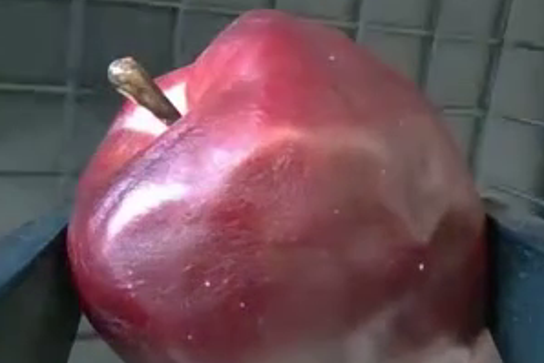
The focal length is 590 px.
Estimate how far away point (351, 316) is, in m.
0.08
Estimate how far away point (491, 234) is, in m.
0.10
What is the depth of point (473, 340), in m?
0.09
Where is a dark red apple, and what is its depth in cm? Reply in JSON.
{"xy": [278, 243], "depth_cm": 7.3}
